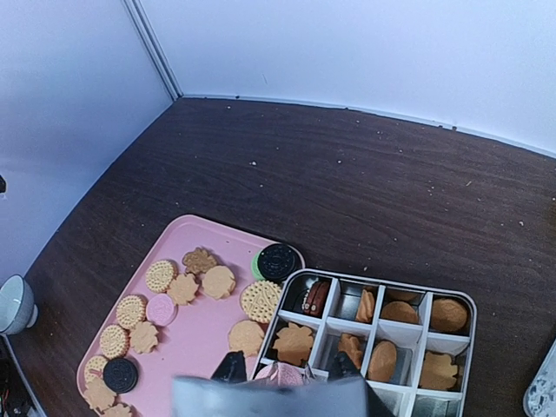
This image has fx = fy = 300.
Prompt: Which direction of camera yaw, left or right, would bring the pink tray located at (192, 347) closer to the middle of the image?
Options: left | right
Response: left

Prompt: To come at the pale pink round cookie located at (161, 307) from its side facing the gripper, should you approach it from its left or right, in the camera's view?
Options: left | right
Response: right

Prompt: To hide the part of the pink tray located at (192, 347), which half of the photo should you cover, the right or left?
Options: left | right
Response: left

